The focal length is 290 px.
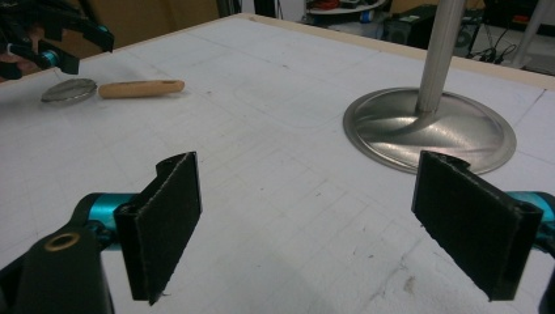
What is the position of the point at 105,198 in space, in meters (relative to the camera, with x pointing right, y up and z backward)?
(-0.045, -0.011, -0.075)

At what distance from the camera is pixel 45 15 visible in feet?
1.112

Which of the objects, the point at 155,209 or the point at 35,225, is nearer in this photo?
the point at 155,209

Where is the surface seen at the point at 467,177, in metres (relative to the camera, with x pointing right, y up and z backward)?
(0.052, -0.006, -0.078)

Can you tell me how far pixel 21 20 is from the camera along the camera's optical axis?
329 millimetres

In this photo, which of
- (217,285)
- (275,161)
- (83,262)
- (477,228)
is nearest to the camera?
(83,262)

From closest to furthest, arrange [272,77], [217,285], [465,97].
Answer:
1. [217,285]
2. [465,97]
3. [272,77]

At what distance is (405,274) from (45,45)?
40.3cm

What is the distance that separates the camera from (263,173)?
0.793 ft

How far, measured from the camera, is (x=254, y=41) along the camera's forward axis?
52.0 centimetres

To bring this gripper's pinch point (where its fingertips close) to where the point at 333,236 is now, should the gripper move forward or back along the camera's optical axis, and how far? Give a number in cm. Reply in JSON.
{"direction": "forward", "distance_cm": 7.6}

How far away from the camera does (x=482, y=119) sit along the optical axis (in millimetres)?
259

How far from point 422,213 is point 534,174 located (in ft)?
0.613

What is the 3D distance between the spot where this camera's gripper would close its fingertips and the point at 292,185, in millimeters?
117

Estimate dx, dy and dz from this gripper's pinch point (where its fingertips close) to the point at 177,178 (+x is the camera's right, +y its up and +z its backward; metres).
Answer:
(-0.038, 0.000, 0.029)

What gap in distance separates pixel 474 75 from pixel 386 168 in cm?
21.7

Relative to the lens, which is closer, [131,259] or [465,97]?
[131,259]

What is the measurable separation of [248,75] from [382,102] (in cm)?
19.2

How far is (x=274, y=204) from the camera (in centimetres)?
21.4

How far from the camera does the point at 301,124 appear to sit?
0.961 ft

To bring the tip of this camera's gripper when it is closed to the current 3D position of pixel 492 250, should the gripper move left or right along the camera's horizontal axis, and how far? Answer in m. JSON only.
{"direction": "right", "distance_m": 0.044}

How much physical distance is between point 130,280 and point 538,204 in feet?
0.336

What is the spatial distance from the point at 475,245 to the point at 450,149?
188 mm

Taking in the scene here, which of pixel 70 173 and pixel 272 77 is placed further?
pixel 272 77

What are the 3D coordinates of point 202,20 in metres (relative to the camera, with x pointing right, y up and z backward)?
(-0.502, 0.912, -1.894)

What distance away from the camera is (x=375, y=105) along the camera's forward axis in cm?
30.0

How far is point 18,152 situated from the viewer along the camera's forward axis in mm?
301
